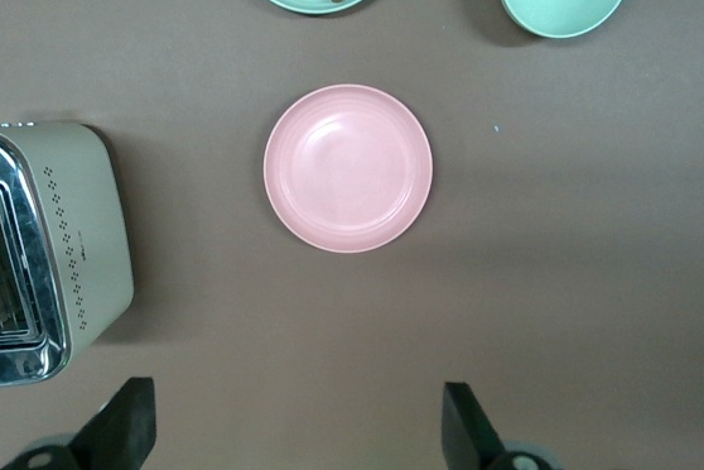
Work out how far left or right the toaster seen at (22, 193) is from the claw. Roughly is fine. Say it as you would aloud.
left: twenty-six centimetres

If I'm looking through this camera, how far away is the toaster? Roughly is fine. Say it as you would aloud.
forty-three centimetres

